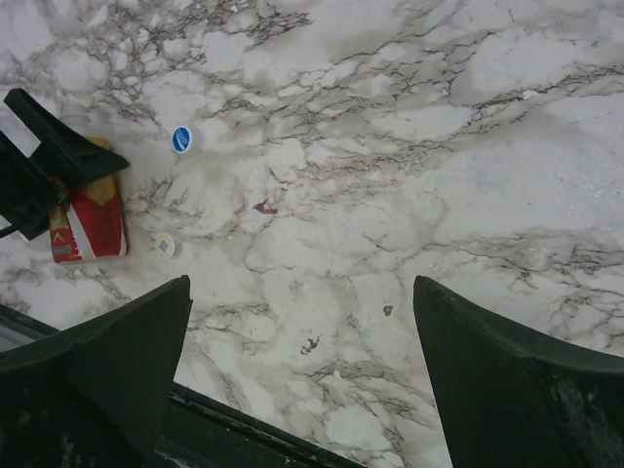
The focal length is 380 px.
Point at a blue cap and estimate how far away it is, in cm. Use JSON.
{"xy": [181, 139], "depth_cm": 39.1}
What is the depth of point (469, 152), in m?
0.28
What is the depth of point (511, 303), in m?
0.27
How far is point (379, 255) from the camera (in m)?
0.31
